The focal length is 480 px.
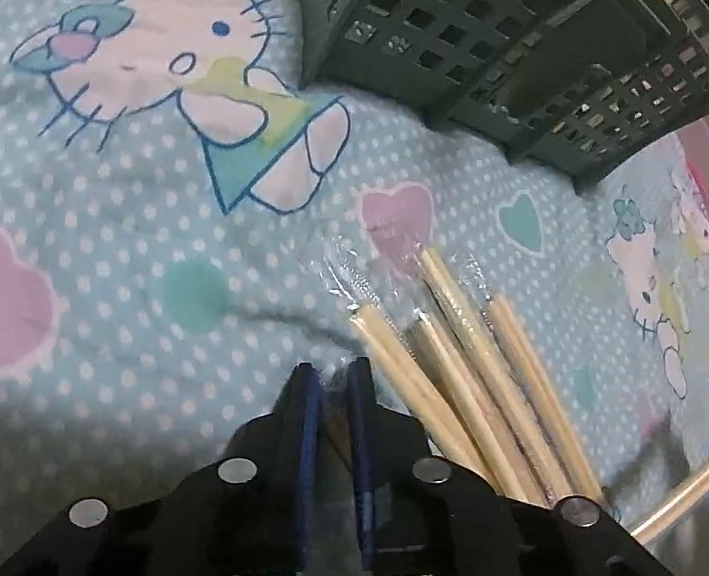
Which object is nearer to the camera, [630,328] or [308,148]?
[308,148]

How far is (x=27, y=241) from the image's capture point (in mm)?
90

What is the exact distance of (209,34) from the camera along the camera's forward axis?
13.9 cm

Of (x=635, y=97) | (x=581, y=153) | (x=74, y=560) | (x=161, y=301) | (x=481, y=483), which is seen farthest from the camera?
(x=581, y=153)

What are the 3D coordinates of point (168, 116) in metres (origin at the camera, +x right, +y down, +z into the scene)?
(-0.051, -0.047, 0.119)

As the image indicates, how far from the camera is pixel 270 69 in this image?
14.8 centimetres

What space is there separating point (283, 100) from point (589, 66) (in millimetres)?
120

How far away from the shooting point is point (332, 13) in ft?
0.47

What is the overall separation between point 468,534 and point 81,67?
0.479ft

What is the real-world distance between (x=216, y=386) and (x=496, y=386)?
0.286 ft

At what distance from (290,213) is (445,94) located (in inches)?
3.48

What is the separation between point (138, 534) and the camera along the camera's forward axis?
0.07m

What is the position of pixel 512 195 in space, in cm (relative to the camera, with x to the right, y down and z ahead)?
(6.8, -3.9, 19.4)

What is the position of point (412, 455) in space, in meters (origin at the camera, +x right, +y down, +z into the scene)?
(0.011, 0.032, 0.085)

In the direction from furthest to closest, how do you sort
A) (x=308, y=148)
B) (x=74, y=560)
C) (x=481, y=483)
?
(x=308, y=148) → (x=481, y=483) → (x=74, y=560)

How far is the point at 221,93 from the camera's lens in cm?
13.2

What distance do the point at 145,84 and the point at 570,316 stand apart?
180 mm

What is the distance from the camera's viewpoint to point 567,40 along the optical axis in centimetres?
14.5

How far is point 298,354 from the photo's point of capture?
118mm

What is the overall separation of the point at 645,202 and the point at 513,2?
0.22 meters

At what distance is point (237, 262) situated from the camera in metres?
0.12

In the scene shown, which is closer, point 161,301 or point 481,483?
point 481,483

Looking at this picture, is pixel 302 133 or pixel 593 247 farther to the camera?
pixel 593 247
